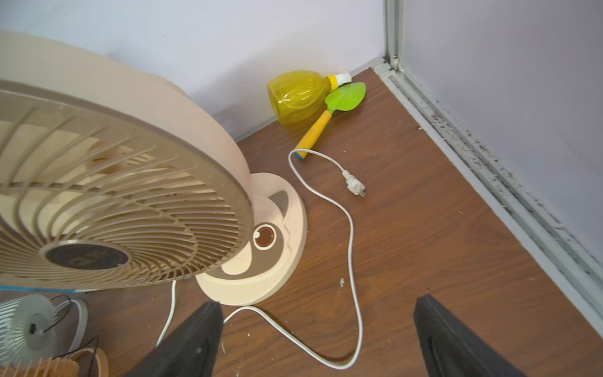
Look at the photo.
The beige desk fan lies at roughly 0.130 m from the camera.
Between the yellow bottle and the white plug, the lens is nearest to the white plug.
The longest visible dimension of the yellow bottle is 0.176 m.
